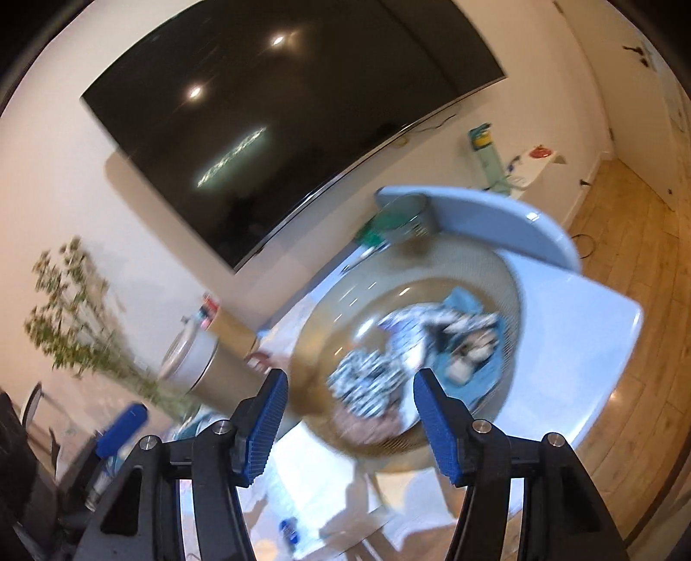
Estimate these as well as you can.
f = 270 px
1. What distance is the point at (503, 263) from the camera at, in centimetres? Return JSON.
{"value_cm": 23.0}
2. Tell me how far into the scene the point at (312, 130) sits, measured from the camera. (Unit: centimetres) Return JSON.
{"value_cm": 40.9}
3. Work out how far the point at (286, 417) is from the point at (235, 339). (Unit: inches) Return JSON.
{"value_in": 12.3}
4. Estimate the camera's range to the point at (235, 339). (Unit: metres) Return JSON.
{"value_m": 0.524}
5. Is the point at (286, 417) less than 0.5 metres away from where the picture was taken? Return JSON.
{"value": true}
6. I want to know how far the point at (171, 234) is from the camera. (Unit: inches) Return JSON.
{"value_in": 18.2}
